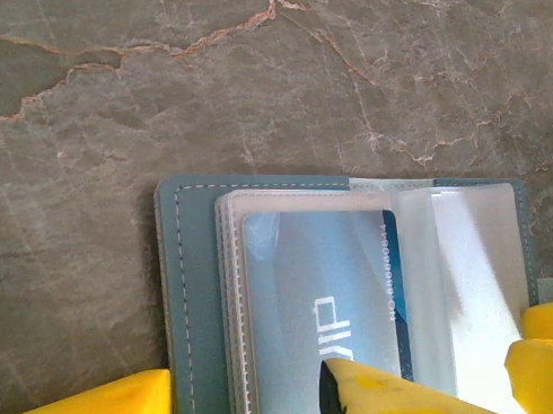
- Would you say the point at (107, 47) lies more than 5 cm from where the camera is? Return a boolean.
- true
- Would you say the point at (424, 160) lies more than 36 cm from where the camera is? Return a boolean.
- false
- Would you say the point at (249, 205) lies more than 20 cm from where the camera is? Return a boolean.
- false
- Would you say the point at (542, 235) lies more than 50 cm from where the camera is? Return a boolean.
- false
